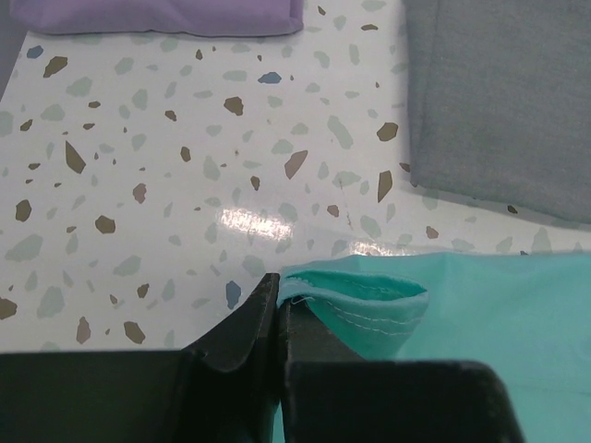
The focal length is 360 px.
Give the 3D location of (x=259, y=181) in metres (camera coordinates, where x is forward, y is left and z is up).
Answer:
(0.296, 0.034, 0.035)

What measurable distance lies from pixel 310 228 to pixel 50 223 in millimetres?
222

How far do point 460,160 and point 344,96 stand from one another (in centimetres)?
10.8

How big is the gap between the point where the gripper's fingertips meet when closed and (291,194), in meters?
0.15

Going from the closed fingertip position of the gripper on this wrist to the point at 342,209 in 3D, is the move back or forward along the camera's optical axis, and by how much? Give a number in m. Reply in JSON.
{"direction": "forward", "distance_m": 0.140}

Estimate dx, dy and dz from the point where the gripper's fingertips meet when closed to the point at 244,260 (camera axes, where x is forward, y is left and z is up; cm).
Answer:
(13.9, 3.7, -0.4)

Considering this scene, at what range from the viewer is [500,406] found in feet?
0.10

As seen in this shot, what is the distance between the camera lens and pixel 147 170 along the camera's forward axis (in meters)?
0.30

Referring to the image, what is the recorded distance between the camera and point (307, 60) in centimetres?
30.9

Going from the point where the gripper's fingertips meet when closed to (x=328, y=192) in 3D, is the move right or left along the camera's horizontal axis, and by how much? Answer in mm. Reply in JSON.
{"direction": "right", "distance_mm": 30}

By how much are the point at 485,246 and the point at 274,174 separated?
6.90 inches

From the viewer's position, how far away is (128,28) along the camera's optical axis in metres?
0.31

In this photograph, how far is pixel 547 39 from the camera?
0.28m

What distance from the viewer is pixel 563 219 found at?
0.907 ft

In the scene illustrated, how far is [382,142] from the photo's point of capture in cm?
29.4

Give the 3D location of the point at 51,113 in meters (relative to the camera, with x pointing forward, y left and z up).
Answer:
(0.318, 0.223, 0.100)

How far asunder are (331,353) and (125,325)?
0.868 feet

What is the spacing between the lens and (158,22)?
30.3 cm

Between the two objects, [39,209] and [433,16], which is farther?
[39,209]

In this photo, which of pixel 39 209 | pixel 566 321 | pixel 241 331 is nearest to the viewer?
pixel 241 331

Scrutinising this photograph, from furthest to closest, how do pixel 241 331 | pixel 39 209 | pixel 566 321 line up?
pixel 39 209 → pixel 566 321 → pixel 241 331

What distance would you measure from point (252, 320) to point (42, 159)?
0.32 metres

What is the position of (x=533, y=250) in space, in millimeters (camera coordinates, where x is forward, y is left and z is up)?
(275, -179, -20)

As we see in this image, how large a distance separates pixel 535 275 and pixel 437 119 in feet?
0.45

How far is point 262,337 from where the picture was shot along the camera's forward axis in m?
0.08

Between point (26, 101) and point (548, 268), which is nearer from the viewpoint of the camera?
point (548, 268)

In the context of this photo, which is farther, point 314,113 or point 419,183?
point 314,113
